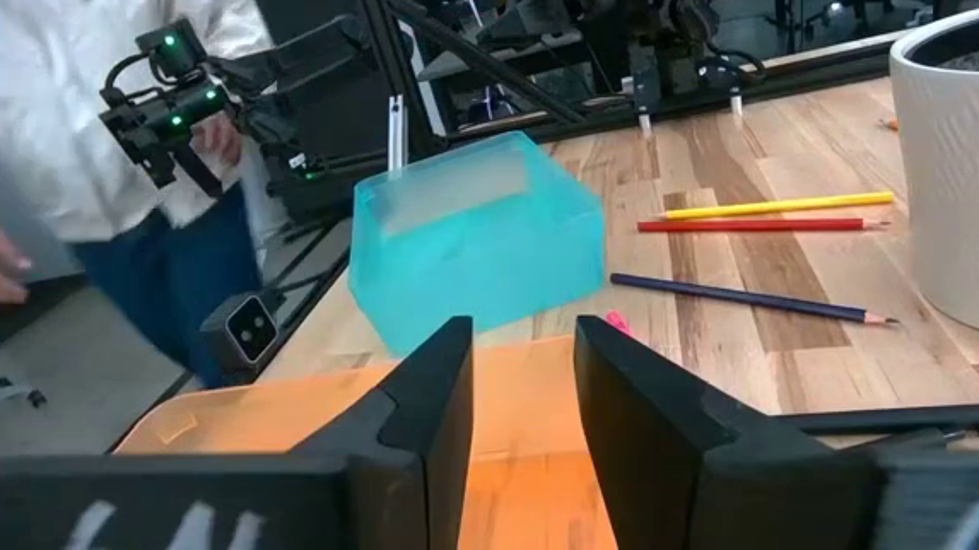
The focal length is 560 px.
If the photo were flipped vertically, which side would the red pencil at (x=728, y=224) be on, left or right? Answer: right
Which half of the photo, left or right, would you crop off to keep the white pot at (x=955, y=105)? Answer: left
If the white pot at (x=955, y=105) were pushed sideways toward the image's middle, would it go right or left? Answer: left
